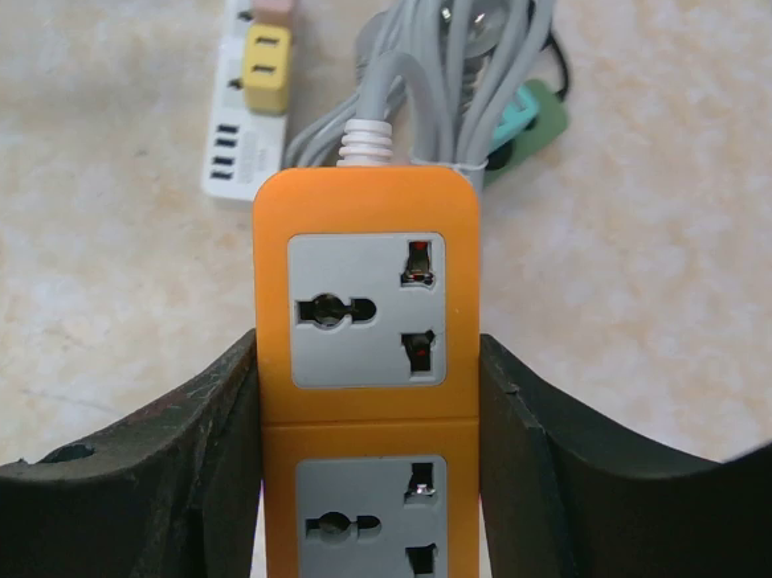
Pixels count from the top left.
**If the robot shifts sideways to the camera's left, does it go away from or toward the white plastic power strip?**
Toward.

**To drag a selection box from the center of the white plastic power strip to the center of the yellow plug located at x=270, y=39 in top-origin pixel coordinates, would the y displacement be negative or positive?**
Negative.

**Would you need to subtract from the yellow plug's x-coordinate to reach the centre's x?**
No.

